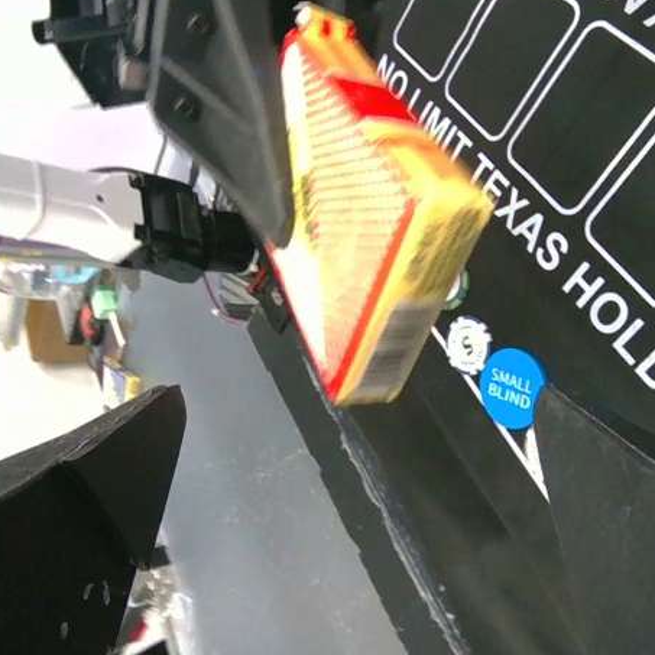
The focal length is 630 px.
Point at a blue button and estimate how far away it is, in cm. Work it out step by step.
Position in the image: (512, 376)
Edges: (498, 422), (522, 351)
Apparent span = sqrt((522 - 498)^2 + (422 - 351)^2) = 75 px
Physical span ≈ 4.9 cm
Distance from the camera = focal length * physical span / apparent span = 630 * 4.9 / 75 = 41.2 cm
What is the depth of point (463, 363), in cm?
42.6
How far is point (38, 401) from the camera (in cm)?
204.5
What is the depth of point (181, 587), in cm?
80.5
